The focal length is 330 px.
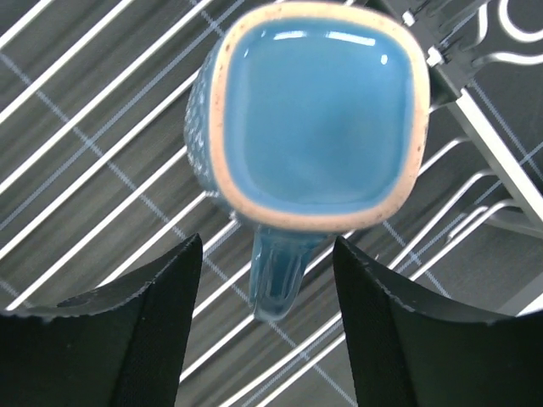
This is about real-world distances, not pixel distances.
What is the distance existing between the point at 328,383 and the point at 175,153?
0.203m

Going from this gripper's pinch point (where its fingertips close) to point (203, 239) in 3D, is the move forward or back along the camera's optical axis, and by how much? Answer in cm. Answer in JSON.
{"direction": "forward", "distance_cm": 7.5}

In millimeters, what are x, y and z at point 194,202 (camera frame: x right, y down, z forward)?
(-52, -1, 220)

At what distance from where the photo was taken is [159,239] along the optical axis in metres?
0.222

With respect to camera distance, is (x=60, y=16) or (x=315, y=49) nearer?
(x=315, y=49)

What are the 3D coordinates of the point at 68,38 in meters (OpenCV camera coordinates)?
(-0.123, -0.099, 0.198)

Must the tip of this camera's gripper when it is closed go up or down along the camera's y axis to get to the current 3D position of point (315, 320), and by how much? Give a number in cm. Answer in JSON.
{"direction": "down", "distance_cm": 6.7}

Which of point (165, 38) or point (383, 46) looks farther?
point (165, 38)

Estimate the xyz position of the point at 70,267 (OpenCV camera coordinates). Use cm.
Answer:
(-13.5, 4.3, 22.0)

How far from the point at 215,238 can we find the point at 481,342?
191 millimetres

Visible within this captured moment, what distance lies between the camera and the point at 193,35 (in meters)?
0.204

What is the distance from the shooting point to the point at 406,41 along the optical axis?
0.072 metres

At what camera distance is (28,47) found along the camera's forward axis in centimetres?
19.7

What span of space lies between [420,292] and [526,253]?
8.73 inches

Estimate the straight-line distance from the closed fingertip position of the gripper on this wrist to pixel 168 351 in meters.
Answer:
0.063

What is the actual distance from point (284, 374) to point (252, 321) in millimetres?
50

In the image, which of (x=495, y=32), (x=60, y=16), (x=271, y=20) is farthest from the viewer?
(x=495, y=32)

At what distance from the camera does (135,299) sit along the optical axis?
78mm

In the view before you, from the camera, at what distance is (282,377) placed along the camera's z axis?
9.71 inches

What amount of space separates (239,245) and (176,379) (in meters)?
0.122

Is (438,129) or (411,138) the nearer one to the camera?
(411,138)

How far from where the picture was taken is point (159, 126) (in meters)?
0.211

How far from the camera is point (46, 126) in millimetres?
205

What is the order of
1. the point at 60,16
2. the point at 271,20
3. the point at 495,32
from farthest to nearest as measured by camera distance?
the point at 495,32 → the point at 60,16 → the point at 271,20

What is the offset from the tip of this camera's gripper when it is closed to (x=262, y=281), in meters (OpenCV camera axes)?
(-0.001, 0.009, -0.036)

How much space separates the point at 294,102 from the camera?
75 millimetres

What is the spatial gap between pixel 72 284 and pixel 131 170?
8.8 centimetres
